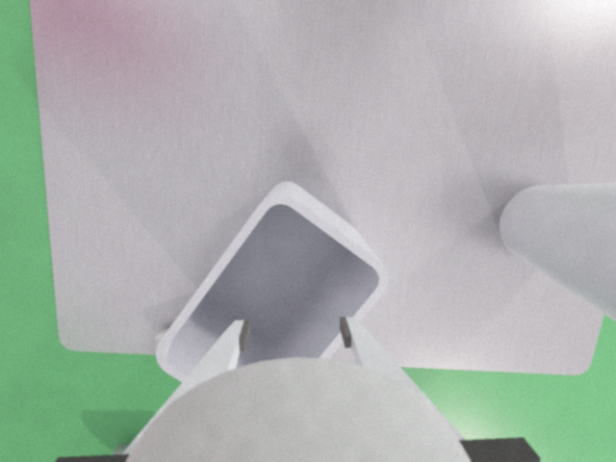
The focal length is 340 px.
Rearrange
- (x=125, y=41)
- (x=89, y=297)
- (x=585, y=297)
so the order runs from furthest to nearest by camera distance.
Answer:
(x=89, y=297) > (x=125, y=41) > (x=585, y=297)

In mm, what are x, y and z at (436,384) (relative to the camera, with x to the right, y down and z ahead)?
(108, 129, 291)

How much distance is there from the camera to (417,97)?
0.791 ft

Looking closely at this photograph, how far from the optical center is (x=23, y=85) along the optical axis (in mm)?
233

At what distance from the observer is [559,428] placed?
30.3 centimetres

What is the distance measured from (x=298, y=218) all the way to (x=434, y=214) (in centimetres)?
10.2

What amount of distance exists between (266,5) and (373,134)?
0.362ft

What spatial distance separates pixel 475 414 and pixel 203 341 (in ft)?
0.797

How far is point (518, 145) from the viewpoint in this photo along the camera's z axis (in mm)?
250

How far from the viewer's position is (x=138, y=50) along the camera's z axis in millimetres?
230

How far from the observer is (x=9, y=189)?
0.248 meters

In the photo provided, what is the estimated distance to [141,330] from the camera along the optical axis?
0.893ft

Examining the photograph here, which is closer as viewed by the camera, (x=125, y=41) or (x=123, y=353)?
(x=125, y=41)

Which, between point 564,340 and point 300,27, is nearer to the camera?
point 300,27

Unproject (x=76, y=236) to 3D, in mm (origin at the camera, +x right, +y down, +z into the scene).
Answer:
(-171, 4, 255)

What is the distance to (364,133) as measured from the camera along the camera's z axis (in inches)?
9.65

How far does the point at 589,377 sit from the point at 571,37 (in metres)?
0.270
